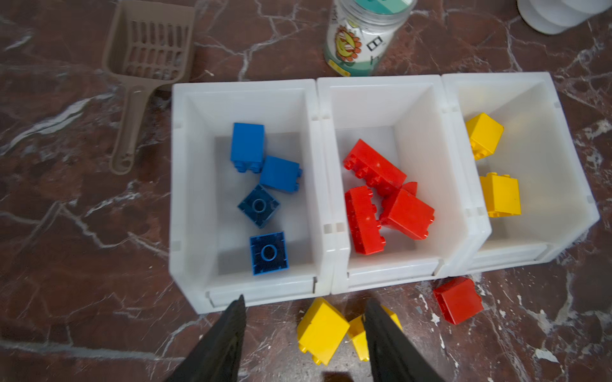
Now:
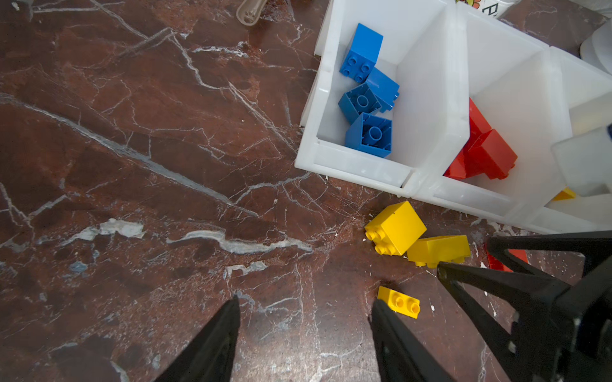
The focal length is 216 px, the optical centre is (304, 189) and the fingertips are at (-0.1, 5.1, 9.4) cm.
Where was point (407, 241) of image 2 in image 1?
[331, 346]
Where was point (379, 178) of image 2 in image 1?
[287, 293]
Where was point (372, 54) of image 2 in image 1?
[255, 153]
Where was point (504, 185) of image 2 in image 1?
[430, 241]
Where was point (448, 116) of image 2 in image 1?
[323, 230]
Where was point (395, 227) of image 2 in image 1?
[314, 337]
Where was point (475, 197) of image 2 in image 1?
[395, 272]
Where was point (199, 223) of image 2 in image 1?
out of view
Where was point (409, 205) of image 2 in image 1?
[327, 306]
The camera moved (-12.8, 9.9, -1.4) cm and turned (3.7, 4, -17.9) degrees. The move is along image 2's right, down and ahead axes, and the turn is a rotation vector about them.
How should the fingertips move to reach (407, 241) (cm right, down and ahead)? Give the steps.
Same point in image 1: (331, 346)
Lens distortion: small
Without the rotation = (331, 346) rotated by (-3.7, -4, 17.9) degrees = (263, 367)
Shift in x = 263 - 407 = -144 px
Pixels from centre = 263 - 304 = -41 px
Depth = (focal length * move right - pixels from centre * move ahead) / shift = (216 * (-12.8) - (-41) * (-1.4)) / (-144) = (-2764.8 - 57.4) / (-144) = -2822.2 / (-144) = 19.6 cm
Right of the camera ≈ 9.3 cm
Down from the camera ≈ 4.4 cm
From the fingertips = (right, down, depth) - fingertips = (9.3, 4.4, 19.6) - (-0.1, 5.1, 9.4) = (9.4, -0.7, 10.2) cm
Would the fingertips close on that exact spot? no
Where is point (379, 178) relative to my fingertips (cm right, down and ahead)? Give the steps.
Same point in image 1: (287, 293)
Lens distortion: small
Without the rotation = (287, 293) rotated by (-3.7, -4, 17.9) degrees = (236, 299)
Shift in x = 236 - 379 = -143 px
Pixels from centre = 236 - 304 = -68 px
Depth = (focal length * move right - pixels from centre * move ahead) / shift = (216 * (-12.8) - (-68) * (-1.4)) / (-143) = (-2764.8 - 95.2) / (-143) = -2860 / (-143) = 20.0 cm
Right of the camera = (x - centre x) * depth / focal length = (379 - 304) * 20.0 / 216 = 6.9 cm
Down from the camera = (y - centre y) * depth / focal length = (178 - 189) * 20.0 / 216 = -1.0 cm
From the fingertips = (right, down, depth) - fingertips = (6.9, -1.0, 20.0) - (-0.1, 5.1, 9.4) = (7.0, -6.1, 10.6) cm
Would the fingertips close on that exact spot? no
